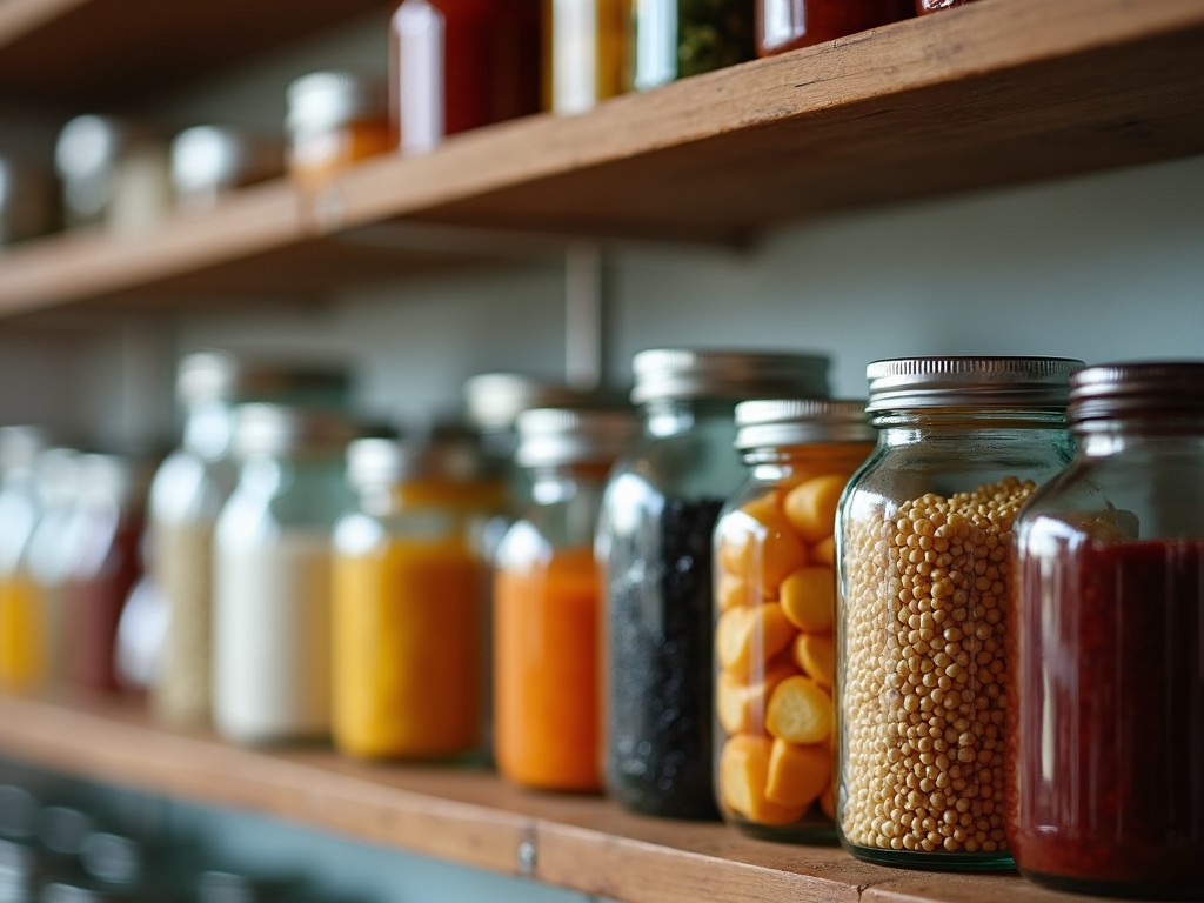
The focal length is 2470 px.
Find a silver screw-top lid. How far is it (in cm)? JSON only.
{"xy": [969, 382], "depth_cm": 81.8}
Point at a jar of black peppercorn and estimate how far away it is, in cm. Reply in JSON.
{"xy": [671, 566], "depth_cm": 92.9}
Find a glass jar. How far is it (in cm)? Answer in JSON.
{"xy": [937, 603], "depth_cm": 80.9}
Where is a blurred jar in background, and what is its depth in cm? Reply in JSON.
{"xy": [203, 502], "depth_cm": 126.3}
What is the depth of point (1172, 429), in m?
0.770
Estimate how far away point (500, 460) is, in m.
1.120
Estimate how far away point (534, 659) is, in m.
0.997
